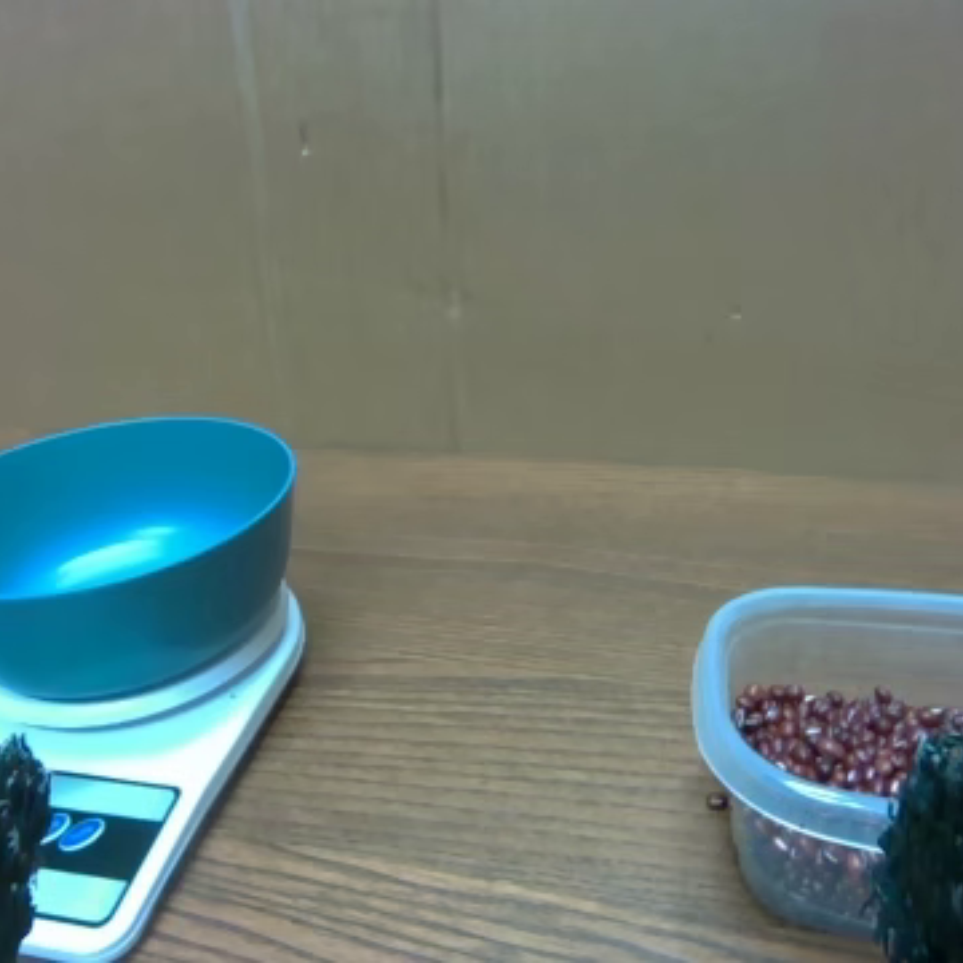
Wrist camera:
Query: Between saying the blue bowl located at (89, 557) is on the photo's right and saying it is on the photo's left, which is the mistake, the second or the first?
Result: the first
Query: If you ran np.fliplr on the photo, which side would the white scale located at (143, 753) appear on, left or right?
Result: right
